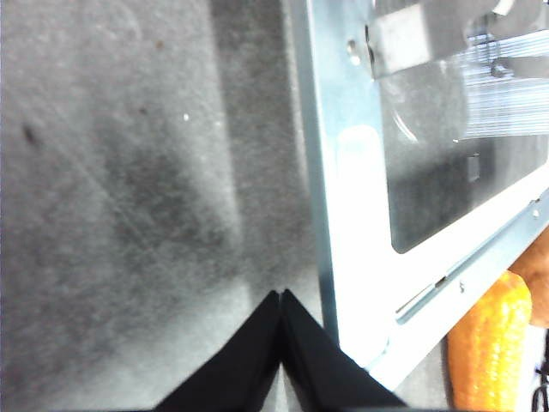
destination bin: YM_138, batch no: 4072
depth from camera for the point at (261, 107)

5.4 in

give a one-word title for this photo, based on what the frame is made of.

metal

How much distance lies between the point at (524, 290) and the point at (261, 107), point to point?

8.1 in

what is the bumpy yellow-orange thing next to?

the metal frame

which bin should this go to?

bin YM_138

What's the as-the-crow-flies distance from the point near (112, 197) to the point at (232, 59)?

2.3 in

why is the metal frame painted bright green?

it isn't green, it's silvery grey

